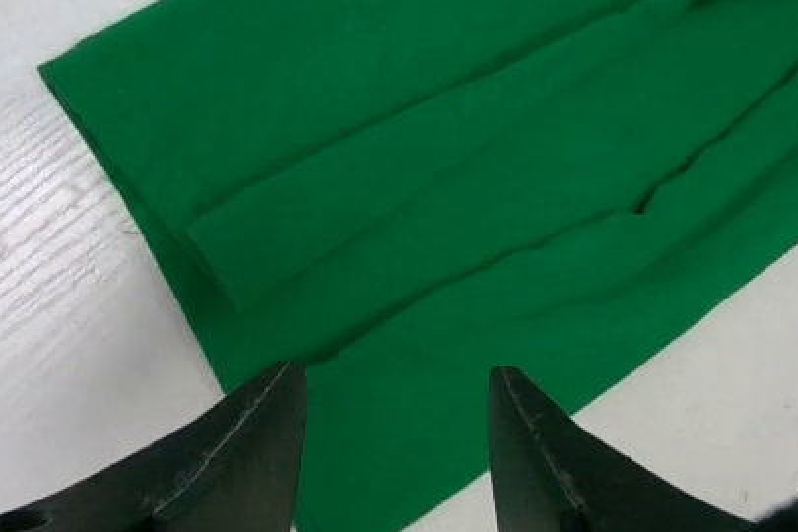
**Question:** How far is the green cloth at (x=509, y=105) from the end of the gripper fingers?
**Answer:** Approximately 186 mm.

